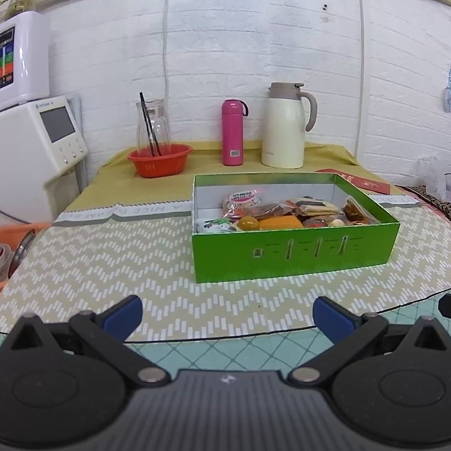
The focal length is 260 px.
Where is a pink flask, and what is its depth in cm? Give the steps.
Position in the image: (233, 132)
Edges: (221, 132), (243, 132)
Apparent size = 243 − 221 = 22 px
Actual size ≈ 6.4 cm
Distance from the camera = focal length × actual size ÷ apparent size = 260 × 6.4 ÷ 22 = 75.6 cm
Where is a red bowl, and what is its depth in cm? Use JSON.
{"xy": [160, 160], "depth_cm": 63.3}
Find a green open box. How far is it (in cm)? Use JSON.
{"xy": [292, 254], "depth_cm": 30.5}
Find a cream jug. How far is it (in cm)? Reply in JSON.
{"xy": [287, 125], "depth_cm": 69.0}
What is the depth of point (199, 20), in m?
0.595
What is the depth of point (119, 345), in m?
0.070
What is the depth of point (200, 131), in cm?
78.1
